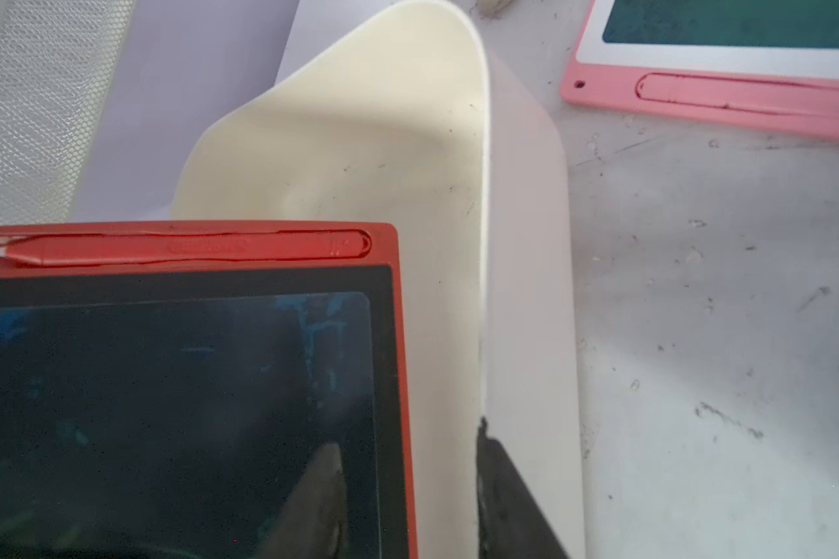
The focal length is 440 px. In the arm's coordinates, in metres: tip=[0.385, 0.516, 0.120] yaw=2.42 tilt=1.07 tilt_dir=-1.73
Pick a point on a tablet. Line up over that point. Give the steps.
Tablet: pixel (143, 366)
Where the gripper would land: (573, 443)
Offset right in the picture ~ -0.085 m
Offset up in the picture ~ 0.021 m
Picture right, in the arm's axes = (cos(yaw), sin(yaw)) = (cos(2.42), sin(2.42)) = (-0.751, 0.661)
Picture up, in the arm's axes = (-sin(yaw), cos(yaw)) = (-0.661, -0.751)
Move = offset right * picture right + offset up * picture up = -0.085 * (-0.751, 0.661) + 0.021 * (-0.661, -0.751) = (0.050, -0.072) m
Target = tip + move = (0.385, 0.516) + (0.050, -0.072) = (0.435, 0.444) m
Length of the move = sqrt(0.050**2 + (-0.072)**2) = 0.088 m
Lined up before moving (within 0.02 m)? 0.088 >= 0.02, so no
